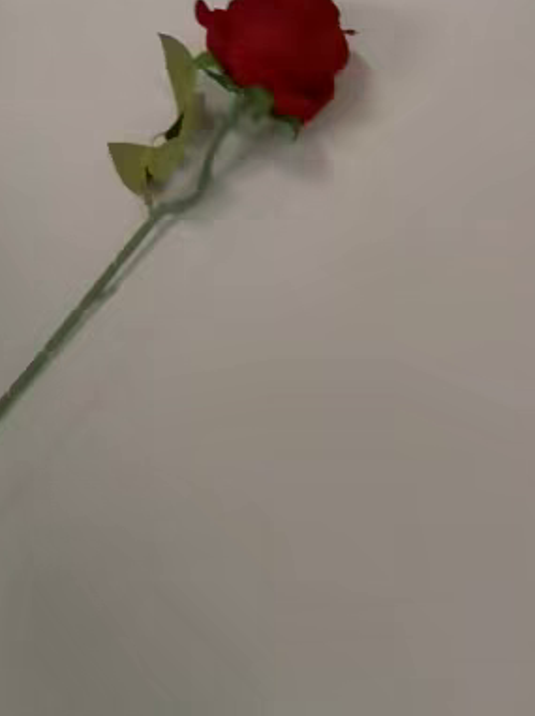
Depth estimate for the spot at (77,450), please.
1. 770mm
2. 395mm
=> 2
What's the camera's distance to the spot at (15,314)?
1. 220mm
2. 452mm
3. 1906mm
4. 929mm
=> 2
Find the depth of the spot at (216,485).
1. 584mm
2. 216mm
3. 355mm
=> 3
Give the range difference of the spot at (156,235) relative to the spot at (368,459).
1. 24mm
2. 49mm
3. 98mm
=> 3
